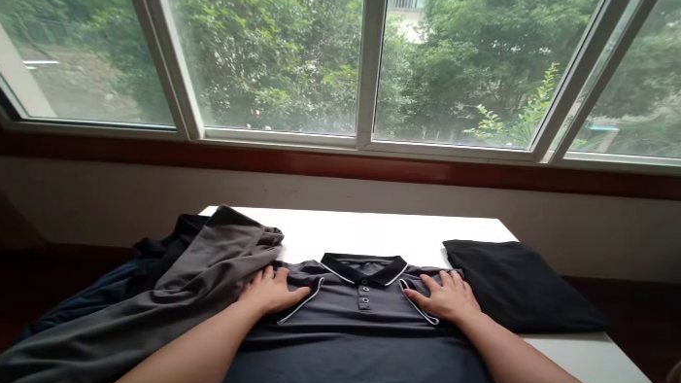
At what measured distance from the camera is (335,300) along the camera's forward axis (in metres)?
0.52

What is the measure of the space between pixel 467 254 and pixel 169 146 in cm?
163.7

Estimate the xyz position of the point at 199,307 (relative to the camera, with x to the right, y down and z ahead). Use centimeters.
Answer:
(-22.8, 24.6, 45.9)

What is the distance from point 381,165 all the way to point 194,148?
3.156 feet

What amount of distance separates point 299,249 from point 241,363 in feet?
1.31

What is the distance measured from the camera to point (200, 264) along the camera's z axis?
601 millimetres

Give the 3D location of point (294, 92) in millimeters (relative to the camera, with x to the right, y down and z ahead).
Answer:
(-747, -2092, 5993)

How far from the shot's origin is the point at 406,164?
1.63m

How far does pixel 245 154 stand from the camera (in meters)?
1.73

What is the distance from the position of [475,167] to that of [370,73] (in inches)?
31.03

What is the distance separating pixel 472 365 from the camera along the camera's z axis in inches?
14.19

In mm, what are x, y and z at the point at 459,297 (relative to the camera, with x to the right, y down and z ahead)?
(211, 245, 478)

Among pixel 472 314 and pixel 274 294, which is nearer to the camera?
pixel 472 314

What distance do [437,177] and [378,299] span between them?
1.38 meters

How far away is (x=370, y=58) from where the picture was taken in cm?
115.1

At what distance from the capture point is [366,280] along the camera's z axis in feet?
1.88

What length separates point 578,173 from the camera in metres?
1.44

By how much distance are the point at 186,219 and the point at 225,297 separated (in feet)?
1.04

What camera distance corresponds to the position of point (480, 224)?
80.5 centimetres
